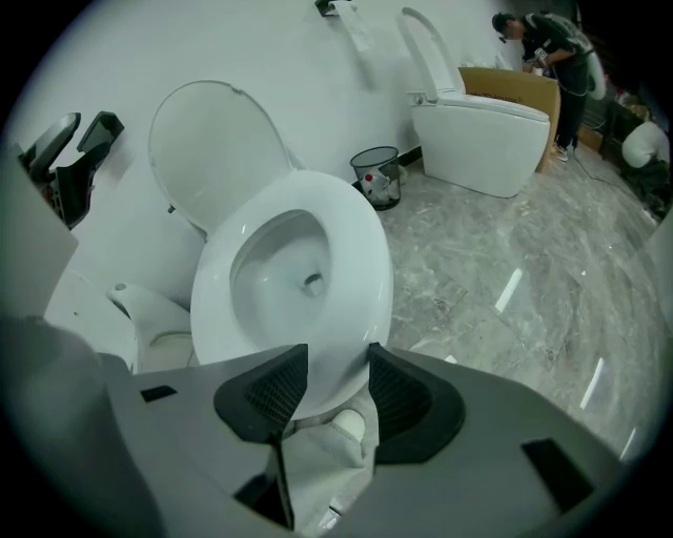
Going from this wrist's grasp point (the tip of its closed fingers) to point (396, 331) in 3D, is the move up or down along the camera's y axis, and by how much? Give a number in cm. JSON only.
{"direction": "down", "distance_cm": 15.1}

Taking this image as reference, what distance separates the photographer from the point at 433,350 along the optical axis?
1.316 ft

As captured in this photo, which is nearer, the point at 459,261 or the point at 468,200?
the point at 459,261

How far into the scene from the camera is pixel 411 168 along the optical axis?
937 mm

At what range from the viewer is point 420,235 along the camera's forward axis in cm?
63.2

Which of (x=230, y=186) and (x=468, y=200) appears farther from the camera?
(x=468, y=200)

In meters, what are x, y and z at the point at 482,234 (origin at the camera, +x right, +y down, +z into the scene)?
(0.602, -0.140, 0.522)

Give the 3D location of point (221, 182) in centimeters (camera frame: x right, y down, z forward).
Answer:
(-31.2, -23.0, 33.7)

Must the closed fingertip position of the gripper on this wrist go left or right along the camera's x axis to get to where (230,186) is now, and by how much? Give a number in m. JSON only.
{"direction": "left", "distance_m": 0.283}

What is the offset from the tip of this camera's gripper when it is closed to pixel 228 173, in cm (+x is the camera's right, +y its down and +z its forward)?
(-28.4, -30.5, 23.0)

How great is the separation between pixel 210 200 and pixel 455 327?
2.633 feet

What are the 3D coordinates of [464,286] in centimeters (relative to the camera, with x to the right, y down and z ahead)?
(43.4, 6.3, 46.1)

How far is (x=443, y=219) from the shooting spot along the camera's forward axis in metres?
0.634

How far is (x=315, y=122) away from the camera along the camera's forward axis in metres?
0.583

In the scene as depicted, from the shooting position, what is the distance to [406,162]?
3.151 feet

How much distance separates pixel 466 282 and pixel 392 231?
37.5 centimetres

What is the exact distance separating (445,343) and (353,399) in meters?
0.324

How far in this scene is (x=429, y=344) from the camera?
41.6 cm

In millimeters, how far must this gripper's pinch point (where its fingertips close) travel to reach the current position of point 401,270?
538

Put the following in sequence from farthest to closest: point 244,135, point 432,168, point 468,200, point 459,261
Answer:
1. point 432,168
2. point 468,200
3. point 459,261
4. point 244,135

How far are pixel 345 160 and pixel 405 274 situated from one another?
68.4cm

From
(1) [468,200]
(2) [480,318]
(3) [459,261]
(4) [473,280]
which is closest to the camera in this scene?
(2) [480,318]

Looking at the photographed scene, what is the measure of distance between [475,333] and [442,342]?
0.370 ft

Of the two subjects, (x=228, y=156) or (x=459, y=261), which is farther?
(x=459, y=261)

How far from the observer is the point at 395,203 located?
778 mm

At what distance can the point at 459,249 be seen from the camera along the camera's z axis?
0.534 m

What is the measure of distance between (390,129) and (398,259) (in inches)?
32.56
